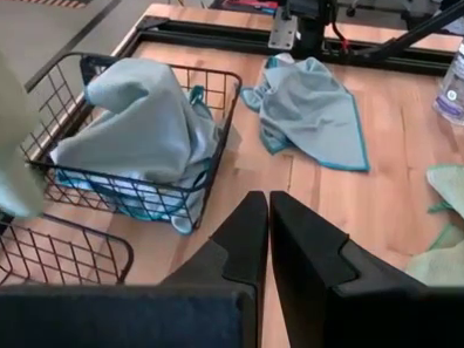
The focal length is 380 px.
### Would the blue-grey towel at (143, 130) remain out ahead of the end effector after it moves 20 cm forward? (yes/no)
yes

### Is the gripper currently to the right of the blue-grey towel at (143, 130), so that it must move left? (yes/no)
yes

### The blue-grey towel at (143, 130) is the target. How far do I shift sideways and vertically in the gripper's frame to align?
left 11.4 cm, down 8.0 cm

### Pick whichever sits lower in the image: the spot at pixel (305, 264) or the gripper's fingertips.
the spot at pixel (305, 264)

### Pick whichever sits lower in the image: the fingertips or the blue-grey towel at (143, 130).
the fingertips

